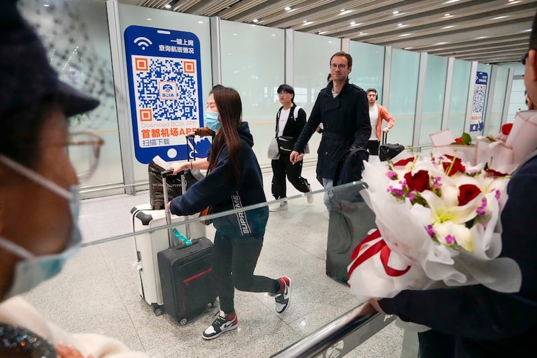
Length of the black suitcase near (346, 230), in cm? 74.5 centimeters
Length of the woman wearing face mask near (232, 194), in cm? 161.5 centimeters
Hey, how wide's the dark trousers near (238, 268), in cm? 40.0 centimeters
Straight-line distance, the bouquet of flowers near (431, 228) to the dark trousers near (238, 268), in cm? 141.5 centimeters
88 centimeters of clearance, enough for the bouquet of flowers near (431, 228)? yes
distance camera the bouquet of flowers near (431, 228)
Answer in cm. 133.5 centimeters
